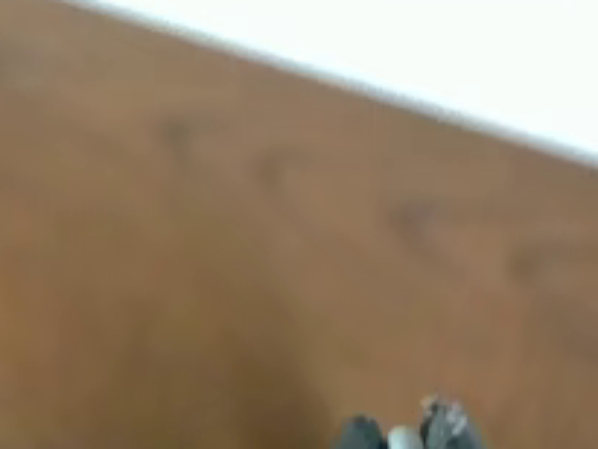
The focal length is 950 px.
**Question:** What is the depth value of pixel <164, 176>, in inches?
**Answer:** around 29.4 inches

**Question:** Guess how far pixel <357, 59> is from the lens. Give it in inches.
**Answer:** around 28.0 inches

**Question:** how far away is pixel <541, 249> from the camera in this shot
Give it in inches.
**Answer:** around 26.0 inches

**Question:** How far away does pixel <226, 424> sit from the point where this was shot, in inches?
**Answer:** around 24.3 inches

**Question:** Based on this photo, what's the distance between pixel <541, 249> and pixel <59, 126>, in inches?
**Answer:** around 15.9 inches

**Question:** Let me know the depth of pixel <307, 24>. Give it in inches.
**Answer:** around 28.0 inches

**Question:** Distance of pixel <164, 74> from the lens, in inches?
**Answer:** around 32.1 inches

